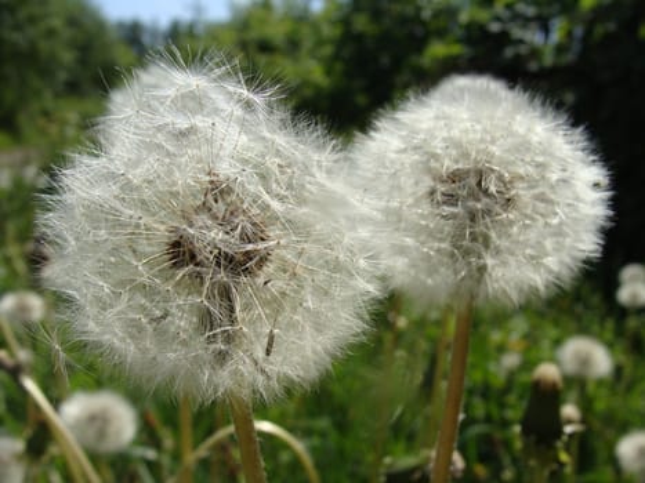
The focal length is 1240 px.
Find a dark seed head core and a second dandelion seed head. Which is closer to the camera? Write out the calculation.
Dark seed head core: pixel (220, 238), depth ~ 17.8 cm
Second dandelion seed head: pixel (481, 192), depth ~ 20.3 cm
Depths: 17.8 < 20.3
Closer to the camera: dark seed head core
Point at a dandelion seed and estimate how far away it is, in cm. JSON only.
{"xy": [207, 239], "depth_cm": 17.7}
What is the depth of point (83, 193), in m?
0.182
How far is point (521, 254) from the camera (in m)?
0.200
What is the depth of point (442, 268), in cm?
19.8
